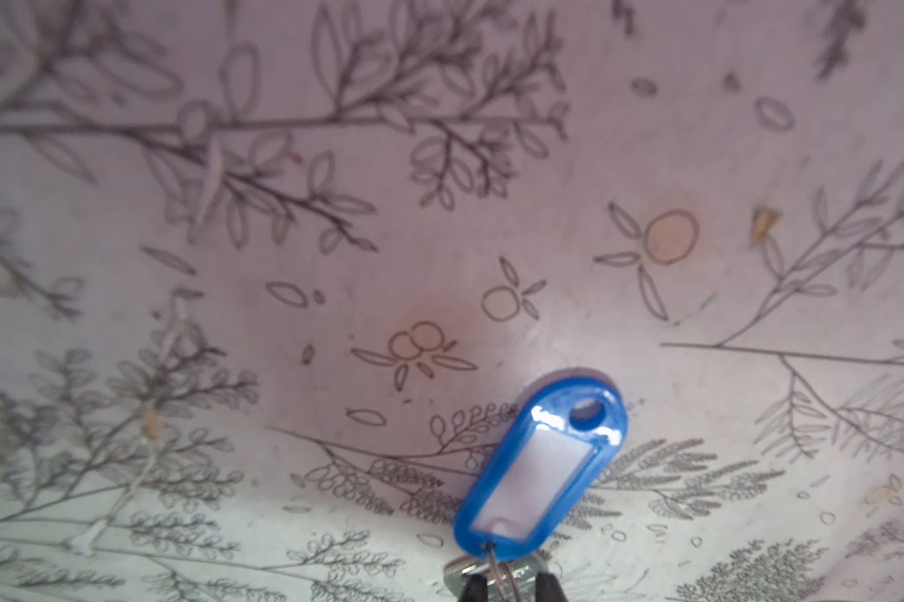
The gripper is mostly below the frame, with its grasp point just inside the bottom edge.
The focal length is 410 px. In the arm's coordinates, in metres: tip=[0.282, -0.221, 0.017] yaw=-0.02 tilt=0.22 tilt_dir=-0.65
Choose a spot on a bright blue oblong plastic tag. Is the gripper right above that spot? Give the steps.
Bright blue oblong plastic tag: at (560, 443)
Spot straight below the gripper: (504, 571)
Error right in the picture ~ 0.012 m
Error up in the picture ~ 0.037 m
Picture right, in the arm's axes = (cos(yaw), sin(yaw)) = (cos(-0.02), sin(-0.02)) = (1.000, -0.020)
Picture up, in the arm's axes = (-sin(yaw), cos(yaw)) = (0.020, 1.000)
Move = error right * picture right + error up * picture up = 0.012 * (1.000, -0.020) + 0.037 * (0.020, 1.000) = (0.013, 0.037) m
Goal = tip + move = (0.282, -0.221) + (0.013, 0.037) = (0.295, -0.184) m
Length of the move = sqrt(0.013**2 + 0.037**2) = 0.039 m
Lined up (within 0.02 m)? 0.039 >= 0.02, so no
